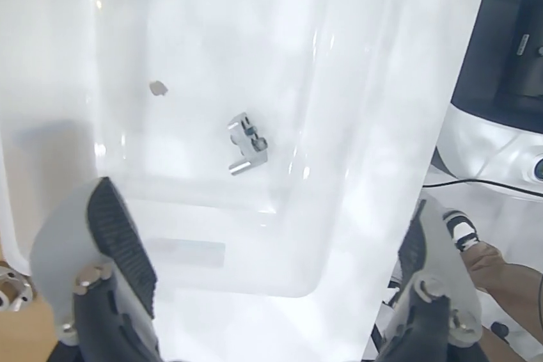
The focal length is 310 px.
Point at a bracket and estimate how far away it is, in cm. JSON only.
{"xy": [245, 142], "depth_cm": 24.7}
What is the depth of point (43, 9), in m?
0.18
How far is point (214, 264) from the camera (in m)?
0.30
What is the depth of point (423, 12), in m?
0.23
